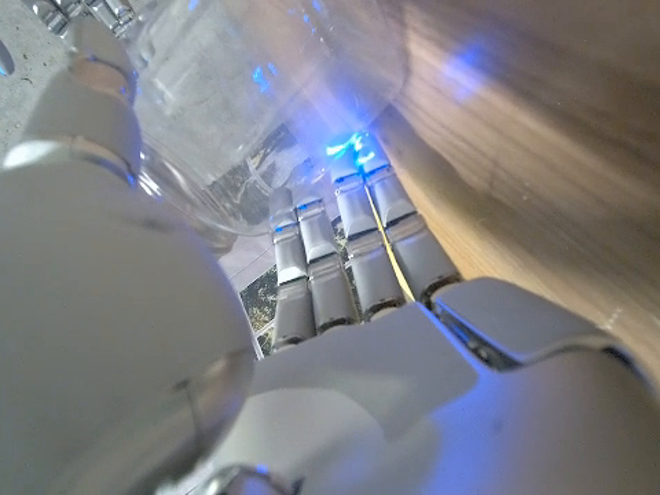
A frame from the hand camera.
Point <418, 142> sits 0.166 m from the camera.
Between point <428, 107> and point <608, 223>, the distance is 0.080 m.
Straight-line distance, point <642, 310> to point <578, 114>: 0.058 m.
